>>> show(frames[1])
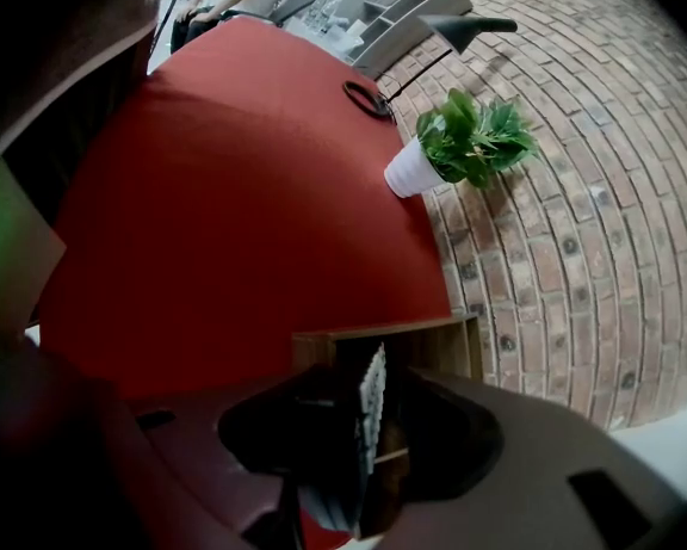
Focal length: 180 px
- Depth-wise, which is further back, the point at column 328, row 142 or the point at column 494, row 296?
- The point at column 494, row 296.
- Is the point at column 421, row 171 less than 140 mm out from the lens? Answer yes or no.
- No.
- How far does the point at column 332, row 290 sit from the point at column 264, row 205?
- About 126 mm.
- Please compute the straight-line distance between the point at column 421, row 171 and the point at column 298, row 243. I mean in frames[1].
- About 260 mm.
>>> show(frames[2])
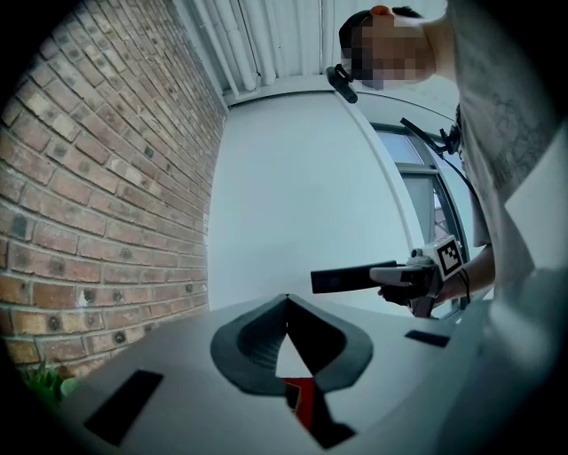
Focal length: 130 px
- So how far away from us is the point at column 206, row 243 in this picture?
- About 657 mm.
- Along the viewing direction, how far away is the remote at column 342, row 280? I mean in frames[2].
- About 252 mm.
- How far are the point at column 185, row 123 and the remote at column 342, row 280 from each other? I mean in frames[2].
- About 926 mm.
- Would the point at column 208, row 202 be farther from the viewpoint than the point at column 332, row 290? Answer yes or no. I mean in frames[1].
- No.
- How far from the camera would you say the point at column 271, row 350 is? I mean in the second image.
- About 77 mm.
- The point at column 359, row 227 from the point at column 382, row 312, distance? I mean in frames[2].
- About 416 mm.
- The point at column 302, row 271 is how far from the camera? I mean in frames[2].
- About 577 mm.
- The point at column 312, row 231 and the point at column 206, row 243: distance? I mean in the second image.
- About 554 mm.
